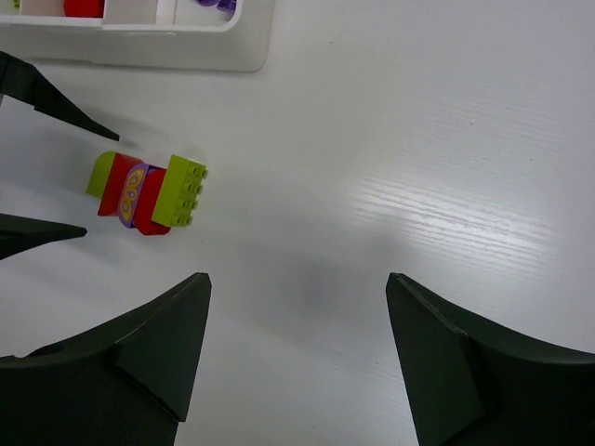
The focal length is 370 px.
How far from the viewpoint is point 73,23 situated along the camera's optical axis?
0.28m

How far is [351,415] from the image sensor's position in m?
0.32

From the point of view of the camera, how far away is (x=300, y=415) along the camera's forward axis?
1.095ft

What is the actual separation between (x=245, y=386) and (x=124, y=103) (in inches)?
12.11

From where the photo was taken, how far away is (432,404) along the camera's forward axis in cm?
9.9

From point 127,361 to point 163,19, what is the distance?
0.38 metres

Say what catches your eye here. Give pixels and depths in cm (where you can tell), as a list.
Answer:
- white tray (186, 51): 30.4 cm
- red brick (82, 7)

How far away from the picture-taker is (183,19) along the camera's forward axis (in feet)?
1.16

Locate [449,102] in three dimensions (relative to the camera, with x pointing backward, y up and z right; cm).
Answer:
(-30.2, 10.4, 12.1)

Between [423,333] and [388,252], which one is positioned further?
[388,252]

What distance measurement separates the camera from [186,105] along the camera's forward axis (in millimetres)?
355

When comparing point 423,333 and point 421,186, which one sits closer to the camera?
point 423,333

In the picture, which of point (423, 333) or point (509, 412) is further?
point (423, 333)

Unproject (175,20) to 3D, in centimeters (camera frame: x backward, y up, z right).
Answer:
(-35.6, 20.3, -12.7)

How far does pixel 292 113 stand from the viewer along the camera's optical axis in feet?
1.09

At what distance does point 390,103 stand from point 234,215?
6.77 inches

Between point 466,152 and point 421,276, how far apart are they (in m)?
0.11

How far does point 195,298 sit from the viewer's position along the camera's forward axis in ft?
0.42
